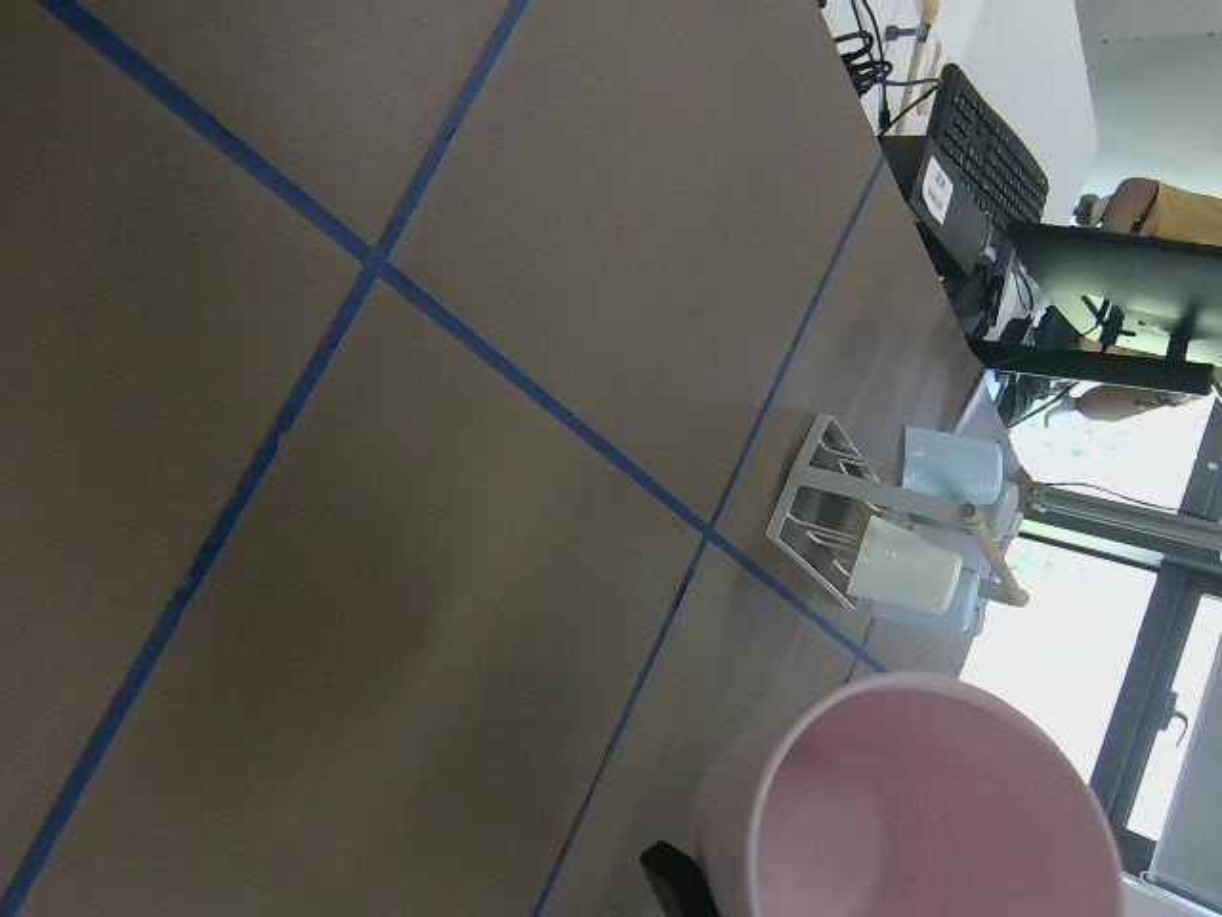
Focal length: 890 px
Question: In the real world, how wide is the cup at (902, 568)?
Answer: 8.3 cm

